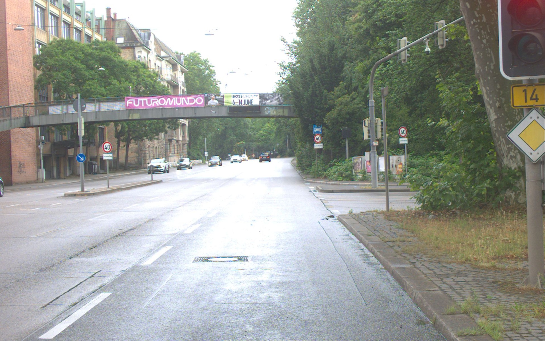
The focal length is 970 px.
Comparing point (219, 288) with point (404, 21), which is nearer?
point (219, 288)

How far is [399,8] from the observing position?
5928cm

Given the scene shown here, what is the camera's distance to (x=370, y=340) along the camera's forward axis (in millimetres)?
8198

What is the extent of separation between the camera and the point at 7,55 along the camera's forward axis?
77871mm

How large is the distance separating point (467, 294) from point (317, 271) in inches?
139

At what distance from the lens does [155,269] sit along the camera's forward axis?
13.5 m

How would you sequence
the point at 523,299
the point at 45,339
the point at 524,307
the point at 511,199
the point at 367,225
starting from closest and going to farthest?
the point at 45,339 < the point at 524,307 < the point at 523,299 < the point at 367,225 < the point at 511,199

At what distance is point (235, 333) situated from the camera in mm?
8478

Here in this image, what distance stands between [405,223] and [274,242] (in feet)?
12.5

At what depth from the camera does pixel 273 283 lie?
1166 centimetres

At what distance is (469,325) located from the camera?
26.9ft

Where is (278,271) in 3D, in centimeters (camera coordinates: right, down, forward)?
(11, 139, 1299)

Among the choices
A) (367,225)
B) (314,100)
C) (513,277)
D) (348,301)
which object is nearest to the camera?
(348,301)

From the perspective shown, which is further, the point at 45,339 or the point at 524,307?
the point at 524,307

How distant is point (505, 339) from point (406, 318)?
1846 mm

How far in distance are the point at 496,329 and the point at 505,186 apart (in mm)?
14867

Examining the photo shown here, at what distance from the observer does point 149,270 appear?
13.5 m

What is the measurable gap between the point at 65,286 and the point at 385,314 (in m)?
4.43

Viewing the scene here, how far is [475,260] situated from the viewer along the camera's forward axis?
12.4 m

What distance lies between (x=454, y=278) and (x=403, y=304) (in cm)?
117

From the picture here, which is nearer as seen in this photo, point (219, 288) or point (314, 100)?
point (219, 288)

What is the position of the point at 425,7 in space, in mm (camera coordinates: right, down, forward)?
(8786, -8978, 55216)

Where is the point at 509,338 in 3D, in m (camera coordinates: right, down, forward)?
(1.88, 1.33, 7.63)
